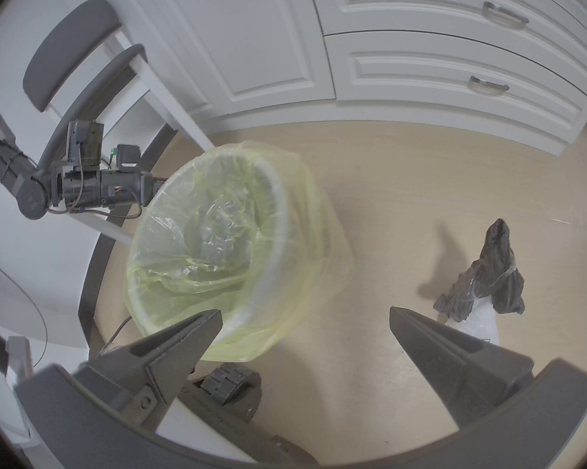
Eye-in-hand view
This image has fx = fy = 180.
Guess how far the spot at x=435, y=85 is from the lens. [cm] Maybe 27.8 cm.
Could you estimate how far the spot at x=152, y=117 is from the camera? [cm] Approximately 75.8 cm.
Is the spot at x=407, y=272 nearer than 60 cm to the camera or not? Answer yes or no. Yes
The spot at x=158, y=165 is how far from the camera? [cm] Approximately 83.5 cm.
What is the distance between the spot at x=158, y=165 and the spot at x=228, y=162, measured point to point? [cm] Roughly 95.8 cm.
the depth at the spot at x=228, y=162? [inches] 8.3 in or so.
